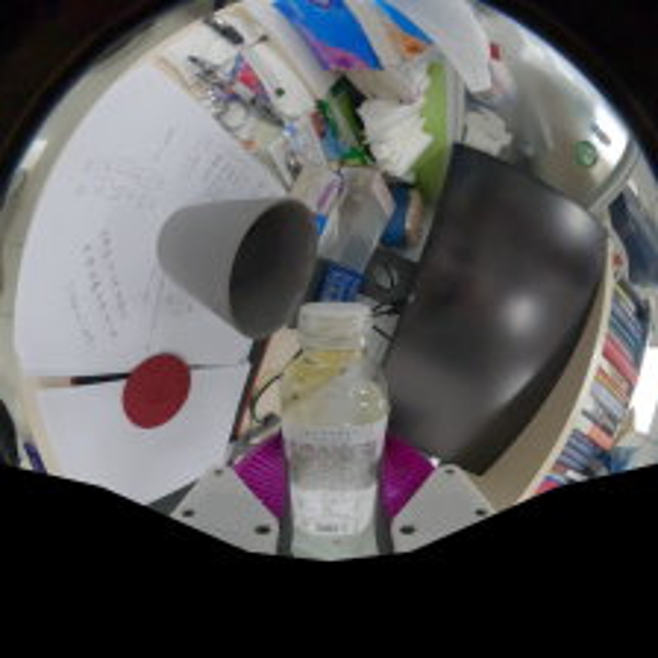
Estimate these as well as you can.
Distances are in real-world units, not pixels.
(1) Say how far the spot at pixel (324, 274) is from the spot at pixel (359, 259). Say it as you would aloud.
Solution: Seven centimetres.
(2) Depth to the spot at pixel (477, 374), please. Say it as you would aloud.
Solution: Thirty-eight centimetres.
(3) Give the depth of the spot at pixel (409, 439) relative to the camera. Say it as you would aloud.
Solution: Forty-seven centimetres.
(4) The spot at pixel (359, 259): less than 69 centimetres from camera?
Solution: Yes.
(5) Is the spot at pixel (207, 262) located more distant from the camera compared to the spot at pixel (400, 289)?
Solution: No.
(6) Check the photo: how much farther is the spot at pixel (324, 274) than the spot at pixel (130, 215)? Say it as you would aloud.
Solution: Thirty-two centimetres.
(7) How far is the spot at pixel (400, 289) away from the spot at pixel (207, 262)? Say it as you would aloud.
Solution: Forty-two centimetres.
